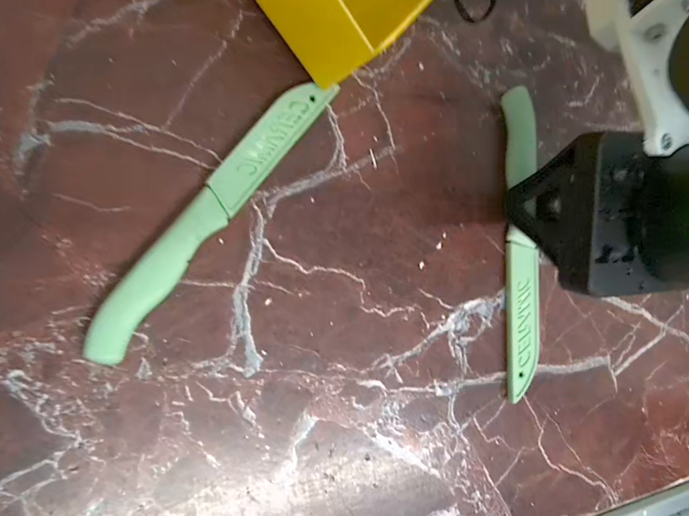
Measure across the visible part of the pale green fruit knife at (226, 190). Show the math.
True span ≈ 16.2 cm
Edge pixels: (89, 360), (312, 84)
Span in the image = sqrt((312 - 89)^2 + (360 - 84)^2) = 355 px
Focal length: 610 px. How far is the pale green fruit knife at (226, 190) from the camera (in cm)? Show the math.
Distance from the camera = focal length * true span / span in the image = 610 * 16.2 / 355 = 27.8 cm
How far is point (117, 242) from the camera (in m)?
0.276
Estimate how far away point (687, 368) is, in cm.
42.2
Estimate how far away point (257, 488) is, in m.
0.300
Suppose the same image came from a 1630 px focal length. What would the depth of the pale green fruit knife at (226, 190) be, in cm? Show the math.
Distance from the camera = focal length * true span / span in the image = 1630 * 16.2 / 355 = 74.4 cm
